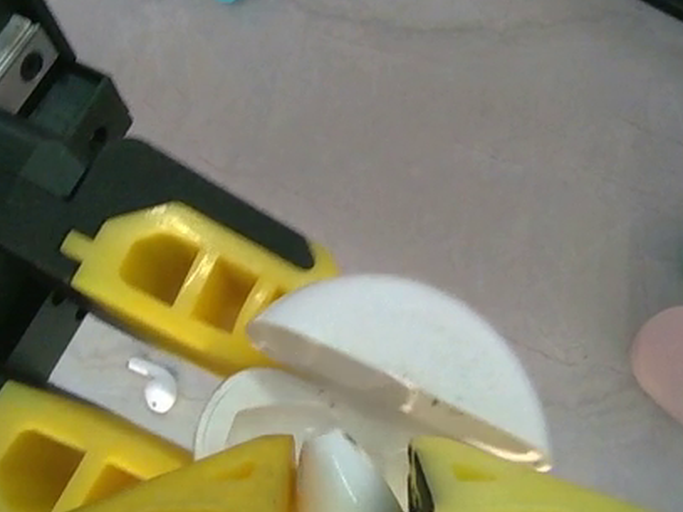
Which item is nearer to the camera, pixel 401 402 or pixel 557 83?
pixel 401 402

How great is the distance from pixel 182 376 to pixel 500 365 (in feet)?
0.84

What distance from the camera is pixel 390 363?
9.0 cm

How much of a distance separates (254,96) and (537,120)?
0.497 feet

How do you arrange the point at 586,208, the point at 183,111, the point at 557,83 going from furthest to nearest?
1. the point at 183,111
2. the point at 557,83
3. the point at 586,208

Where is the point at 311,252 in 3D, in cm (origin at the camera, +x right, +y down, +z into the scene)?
(-0.5, -0.1, 11.3)

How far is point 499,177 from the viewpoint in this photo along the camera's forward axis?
1.051 feet

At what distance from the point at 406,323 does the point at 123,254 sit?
1.77 inches

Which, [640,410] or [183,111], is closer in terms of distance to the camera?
[640,410]

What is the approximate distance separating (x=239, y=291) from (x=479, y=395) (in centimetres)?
4.4

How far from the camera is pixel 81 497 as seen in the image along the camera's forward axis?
0.10m

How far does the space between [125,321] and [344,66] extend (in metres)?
0.28

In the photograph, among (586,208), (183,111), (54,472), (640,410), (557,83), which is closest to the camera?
(54,472)

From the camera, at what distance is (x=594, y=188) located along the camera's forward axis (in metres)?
0.31

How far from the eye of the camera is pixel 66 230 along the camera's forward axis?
0.329 feet

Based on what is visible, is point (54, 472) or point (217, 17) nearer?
point (54, 472)

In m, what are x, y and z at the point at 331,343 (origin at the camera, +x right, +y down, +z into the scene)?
(-0.001, 0.012, 0.090)

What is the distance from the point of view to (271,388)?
101 mm

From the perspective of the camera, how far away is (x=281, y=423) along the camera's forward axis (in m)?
0.10

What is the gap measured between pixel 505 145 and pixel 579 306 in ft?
0.28

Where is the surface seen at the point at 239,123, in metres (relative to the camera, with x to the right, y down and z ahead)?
(-0.056, -0.073, 0.357)

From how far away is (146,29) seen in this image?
0.39 meters

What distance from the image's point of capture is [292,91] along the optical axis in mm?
357
